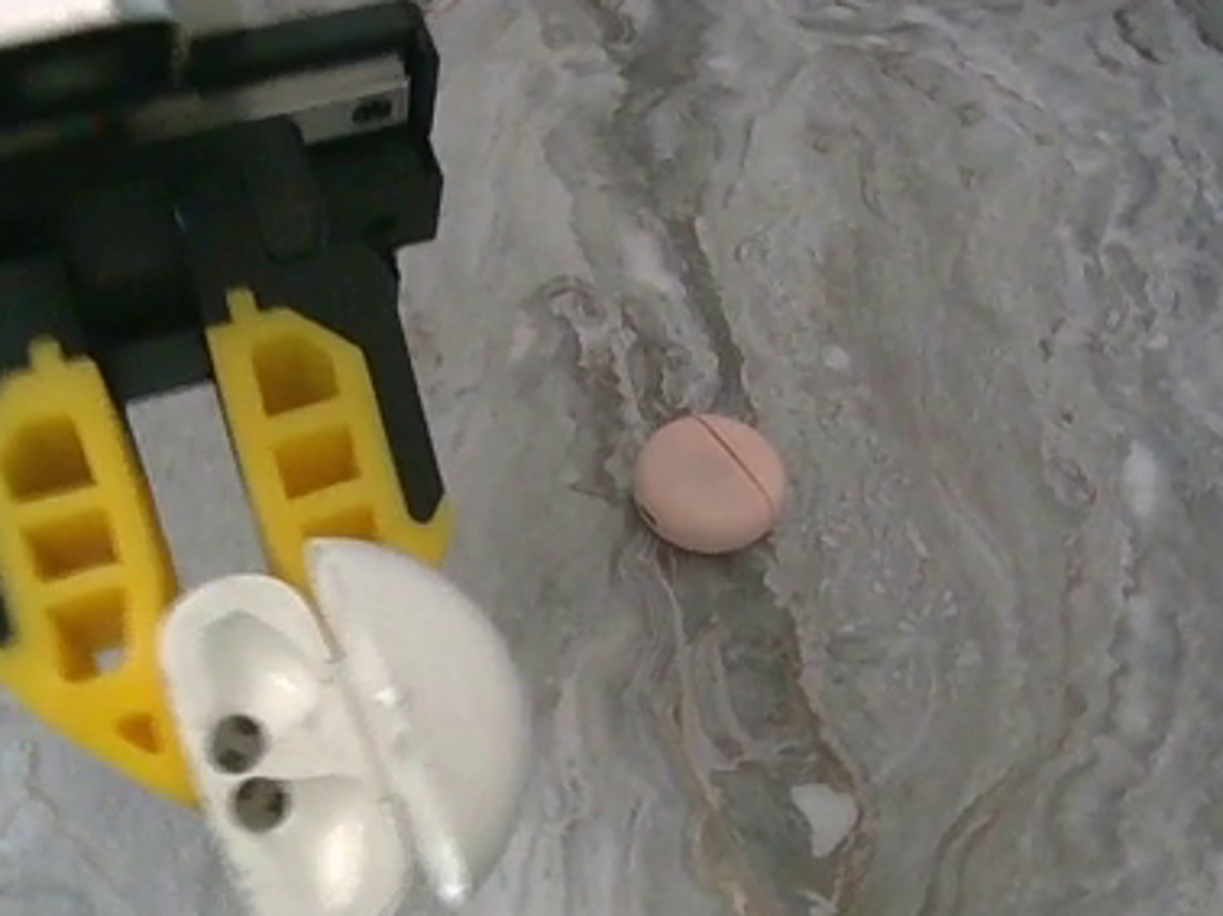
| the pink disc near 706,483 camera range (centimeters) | 41 |
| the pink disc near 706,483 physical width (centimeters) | 5 |
